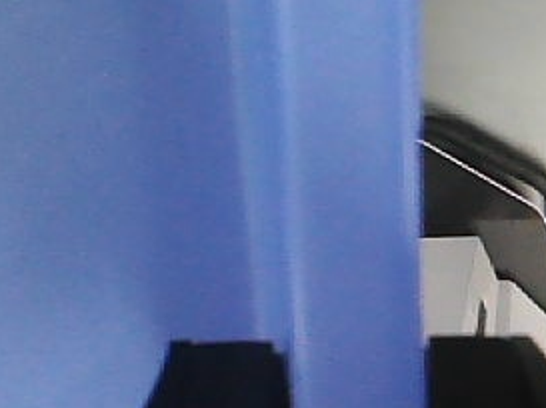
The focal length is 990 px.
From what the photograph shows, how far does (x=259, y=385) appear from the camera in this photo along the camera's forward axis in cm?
10.5

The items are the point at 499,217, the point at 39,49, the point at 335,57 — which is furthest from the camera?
the point at 499,217

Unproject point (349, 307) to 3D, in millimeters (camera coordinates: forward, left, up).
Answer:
(107, -8, -11)

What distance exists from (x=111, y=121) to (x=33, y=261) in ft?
0.082

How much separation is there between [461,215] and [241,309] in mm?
1077

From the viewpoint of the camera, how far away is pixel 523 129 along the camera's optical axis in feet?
3.198

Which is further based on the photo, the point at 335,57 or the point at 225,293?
the point at 225,293

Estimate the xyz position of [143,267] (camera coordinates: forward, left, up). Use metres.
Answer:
(0.156, 0.020, -0.010)

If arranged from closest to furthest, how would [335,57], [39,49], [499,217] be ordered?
[335,57] < [39,49] < [499,217]

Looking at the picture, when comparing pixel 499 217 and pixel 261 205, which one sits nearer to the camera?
pixel 261 205

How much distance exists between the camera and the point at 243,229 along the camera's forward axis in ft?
0.536

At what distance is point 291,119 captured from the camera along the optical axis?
10.9cm

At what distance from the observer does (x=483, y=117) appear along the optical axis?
1.011 m

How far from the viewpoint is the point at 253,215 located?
16.2cm

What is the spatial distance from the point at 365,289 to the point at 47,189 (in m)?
0.060

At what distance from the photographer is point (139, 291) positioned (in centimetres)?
15.8

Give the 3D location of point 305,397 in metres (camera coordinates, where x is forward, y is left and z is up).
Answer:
(0.106, -0.003, -0.020)

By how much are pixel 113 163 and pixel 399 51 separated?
0.189 ft

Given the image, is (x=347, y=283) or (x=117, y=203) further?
(x=117, y=203)

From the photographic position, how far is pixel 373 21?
0.103 m

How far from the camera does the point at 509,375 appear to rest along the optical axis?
0.104m
